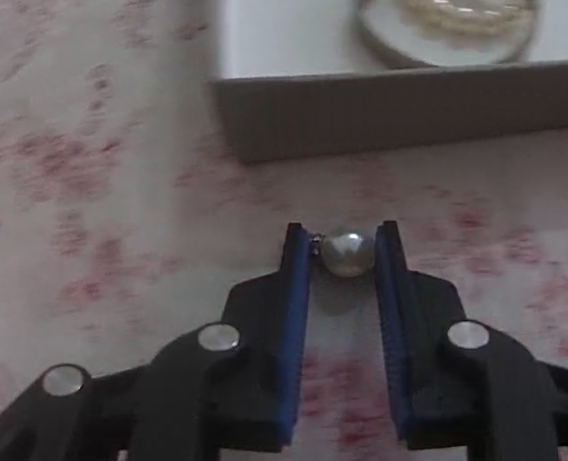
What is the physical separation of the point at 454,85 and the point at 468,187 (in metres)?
0.033

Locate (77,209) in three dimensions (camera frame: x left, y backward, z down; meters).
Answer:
(0.061, -0.143, -0.004)

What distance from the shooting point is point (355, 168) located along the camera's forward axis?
0.471ft

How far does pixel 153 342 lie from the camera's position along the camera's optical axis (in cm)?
12.6

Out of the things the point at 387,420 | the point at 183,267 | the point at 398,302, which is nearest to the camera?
the point at 398,302

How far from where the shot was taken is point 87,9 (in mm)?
183

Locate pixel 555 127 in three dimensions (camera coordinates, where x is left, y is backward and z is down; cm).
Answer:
(-8.4, -14.1, -2.9)

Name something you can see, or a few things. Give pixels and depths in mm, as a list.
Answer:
- large pearl bead (347,253): 127 mm

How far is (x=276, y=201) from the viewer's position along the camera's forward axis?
5.55 inches

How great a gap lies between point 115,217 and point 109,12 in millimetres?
91

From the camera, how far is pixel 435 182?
0.140 meters

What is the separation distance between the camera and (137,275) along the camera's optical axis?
0.134 m

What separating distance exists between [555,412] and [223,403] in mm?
47

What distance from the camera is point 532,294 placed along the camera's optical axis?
4.85 inches

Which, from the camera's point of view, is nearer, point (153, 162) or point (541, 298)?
point (541, 298)

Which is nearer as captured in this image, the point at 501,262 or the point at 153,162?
the point at 501,262

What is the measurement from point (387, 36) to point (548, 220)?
0.082m

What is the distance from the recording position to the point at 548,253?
5.02 inches
